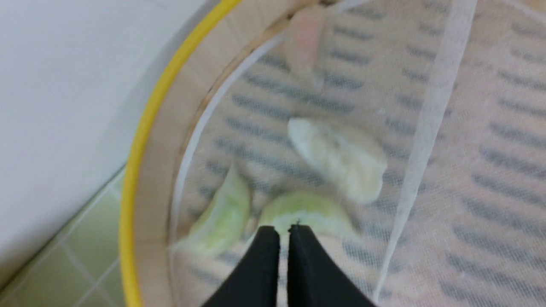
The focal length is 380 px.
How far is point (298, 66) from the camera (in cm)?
21.9
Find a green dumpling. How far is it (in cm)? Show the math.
Location: (307, 212)
Opposite edges: (261, 213), (348, 216)
Span in pixels = sqrt((348 - 261)^2 + (216 - 213)^2) = 87 px
Physical span ≈ 4.6 cm
Depth = focal length * physical span / span in pixels = 380 * 4.6 / 87 = 20.1 cm
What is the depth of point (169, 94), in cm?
19.7
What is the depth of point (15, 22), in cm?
12.2
